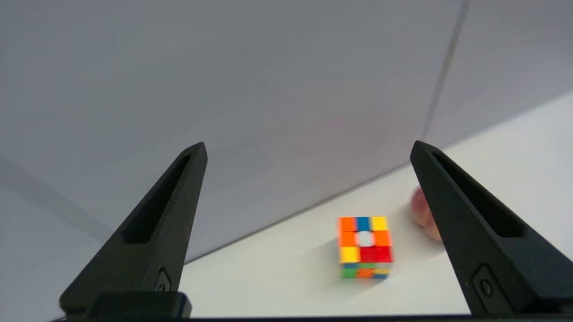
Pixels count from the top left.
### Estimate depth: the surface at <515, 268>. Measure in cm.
6.4 cm.

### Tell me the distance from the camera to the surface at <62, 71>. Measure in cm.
18.2 cm.

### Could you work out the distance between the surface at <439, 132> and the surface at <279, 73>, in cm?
29.0 cm.

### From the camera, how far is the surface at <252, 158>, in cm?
30.8 cm.

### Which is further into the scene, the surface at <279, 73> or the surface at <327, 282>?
The surface at <327, 282>.

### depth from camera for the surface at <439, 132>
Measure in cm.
42.3 cm.

